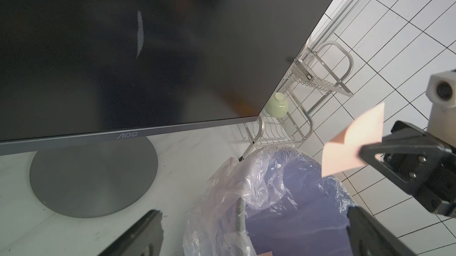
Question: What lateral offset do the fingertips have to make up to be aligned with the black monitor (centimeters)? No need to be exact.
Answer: 12 cm to the left.

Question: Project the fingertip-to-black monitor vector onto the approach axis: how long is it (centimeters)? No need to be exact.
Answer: Roughly 14 cm.

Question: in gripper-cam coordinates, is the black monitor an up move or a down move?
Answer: Up.

